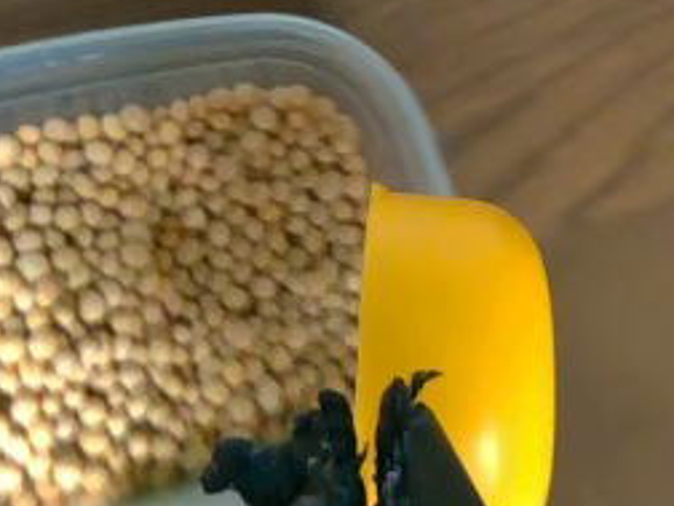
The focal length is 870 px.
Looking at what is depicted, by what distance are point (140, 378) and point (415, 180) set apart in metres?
0.083

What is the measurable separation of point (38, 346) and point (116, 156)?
51 mm

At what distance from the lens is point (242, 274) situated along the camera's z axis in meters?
0.229

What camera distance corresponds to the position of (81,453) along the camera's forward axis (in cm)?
20.3

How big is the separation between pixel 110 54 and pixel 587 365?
18.6 centimetres

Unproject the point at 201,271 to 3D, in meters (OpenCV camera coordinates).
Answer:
(-0.035, 0.004, 0.229)

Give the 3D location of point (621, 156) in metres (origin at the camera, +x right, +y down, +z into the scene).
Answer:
(0.105, -0.036, 0.315)

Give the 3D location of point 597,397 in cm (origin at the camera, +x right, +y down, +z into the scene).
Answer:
(8.8, 4.8, 29.5)

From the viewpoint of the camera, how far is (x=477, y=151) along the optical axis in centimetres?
30.2

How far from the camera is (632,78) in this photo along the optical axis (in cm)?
32.3

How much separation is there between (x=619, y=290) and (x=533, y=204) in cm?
4.2

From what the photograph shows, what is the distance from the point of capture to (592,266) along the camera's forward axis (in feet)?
0.999

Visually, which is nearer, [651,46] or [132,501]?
[132,501]

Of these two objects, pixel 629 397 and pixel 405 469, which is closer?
pixel 405 469

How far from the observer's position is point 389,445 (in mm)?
89

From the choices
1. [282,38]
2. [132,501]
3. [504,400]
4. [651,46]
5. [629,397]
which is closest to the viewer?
[504,400]

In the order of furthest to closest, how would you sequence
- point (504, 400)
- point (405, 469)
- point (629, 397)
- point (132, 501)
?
1. point (629, 397)
2. point (132, 501)
3. point (504, 400)
4. point (405, 469)

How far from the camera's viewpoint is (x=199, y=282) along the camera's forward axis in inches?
8.99

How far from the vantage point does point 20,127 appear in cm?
21.3

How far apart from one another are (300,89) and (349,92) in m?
0.013

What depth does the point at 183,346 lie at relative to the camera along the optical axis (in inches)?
8.74

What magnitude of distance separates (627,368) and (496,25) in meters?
0.130
